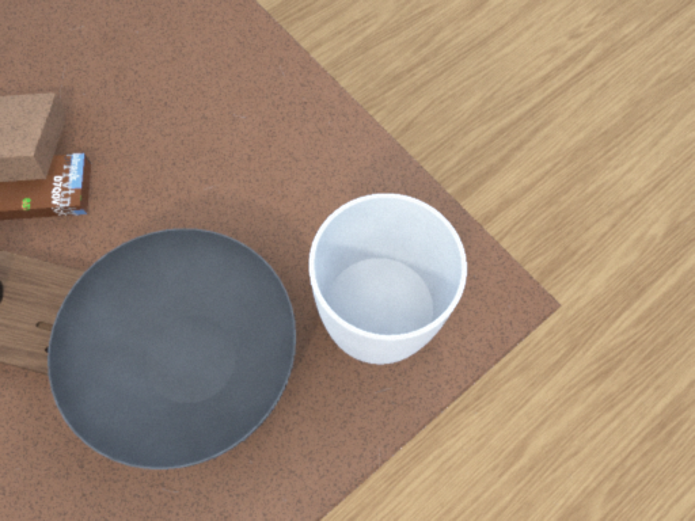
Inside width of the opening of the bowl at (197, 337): 15.5 centimeters
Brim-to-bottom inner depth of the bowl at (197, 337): 5.2 centimeters
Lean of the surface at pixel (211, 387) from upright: 89°
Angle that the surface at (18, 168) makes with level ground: 73°
